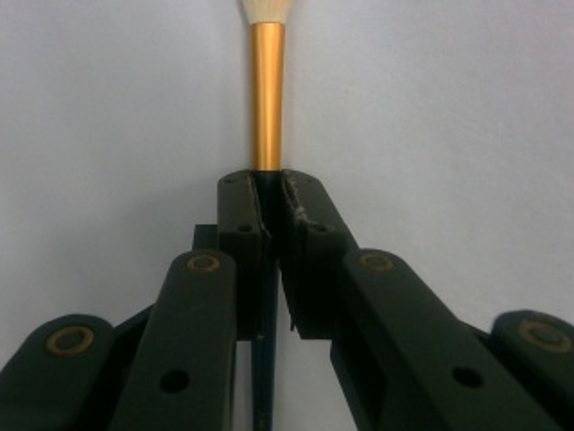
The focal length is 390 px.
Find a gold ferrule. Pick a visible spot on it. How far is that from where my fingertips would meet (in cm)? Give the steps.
Where the fingertips would meet: at (268, 238), depth ~ 11.2 cm
Gold ferrule: at (266, 31), depth ~ 9.4 cm
Ahead = object depth - fingertip depth = 9.4 - 11.2 = -1.8 cm
Right of the fingertips ~ -0.2 cm
Down from the fingertips ~ -5.1 cm
Total distance = sqrt(ahead**2 + right**2 + down**2) = sqrt((-1.8)**2 + (-0.2)**2 + (-5.1)**2) = 5.4 cm
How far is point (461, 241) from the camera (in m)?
0.11
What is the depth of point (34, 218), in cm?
11.0
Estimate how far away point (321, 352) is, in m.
0.12
